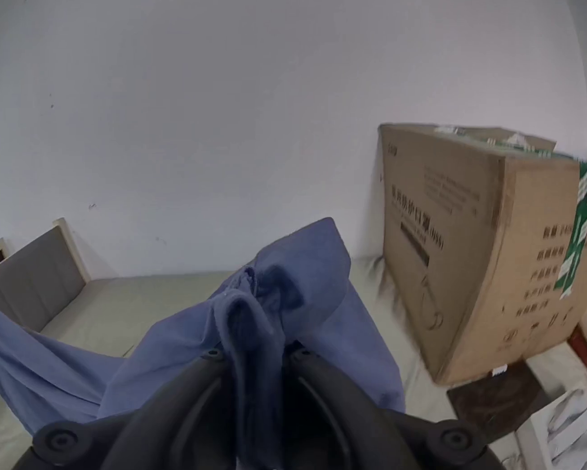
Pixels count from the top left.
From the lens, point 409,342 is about 23.9 inches away.
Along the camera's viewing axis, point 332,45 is 27.4 inches out.
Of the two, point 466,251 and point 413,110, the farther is point 413,110.
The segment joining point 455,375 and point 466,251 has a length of 11.7 inches.
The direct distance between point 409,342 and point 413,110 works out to 29.3 inches.
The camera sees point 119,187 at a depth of 35.9 inches.
